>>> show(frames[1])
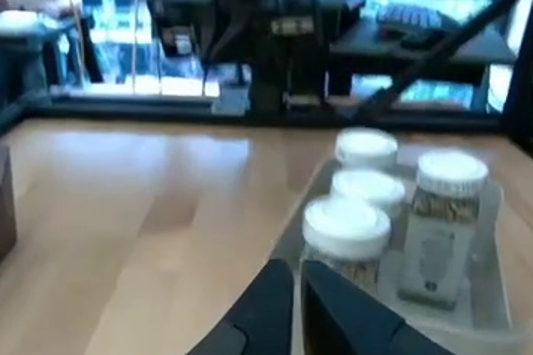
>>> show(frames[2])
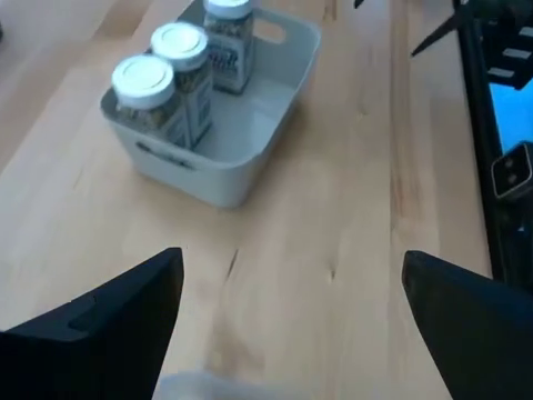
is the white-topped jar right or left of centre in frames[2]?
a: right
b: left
b: left
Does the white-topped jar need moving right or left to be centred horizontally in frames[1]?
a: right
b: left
b: left
